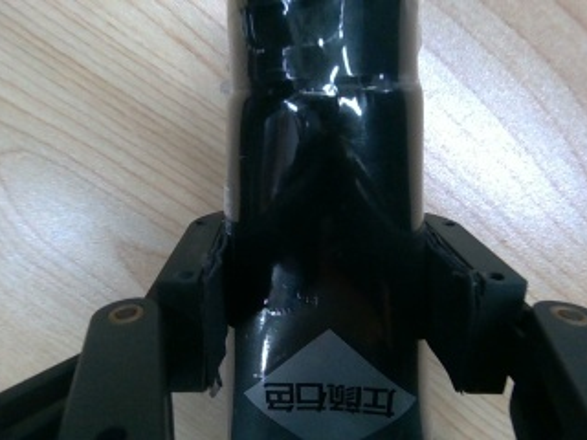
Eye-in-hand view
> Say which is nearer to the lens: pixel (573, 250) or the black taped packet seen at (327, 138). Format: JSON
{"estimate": "black taped packet seen at (327, 138)"}
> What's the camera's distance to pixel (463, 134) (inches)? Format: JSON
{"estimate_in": 4.1}
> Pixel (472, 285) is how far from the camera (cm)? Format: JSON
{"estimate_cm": 7.1}
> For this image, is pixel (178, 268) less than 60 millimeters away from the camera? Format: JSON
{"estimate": false}
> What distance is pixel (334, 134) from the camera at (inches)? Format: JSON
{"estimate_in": 2.8}
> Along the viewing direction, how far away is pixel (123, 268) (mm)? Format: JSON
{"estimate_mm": 114}
